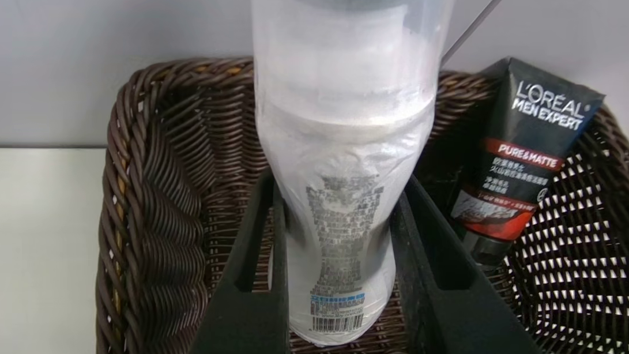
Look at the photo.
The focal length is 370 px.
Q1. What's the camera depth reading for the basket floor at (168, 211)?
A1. 195mm.

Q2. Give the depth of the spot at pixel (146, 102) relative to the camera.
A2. 170mm.

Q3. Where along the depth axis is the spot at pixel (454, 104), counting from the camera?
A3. 232mm.

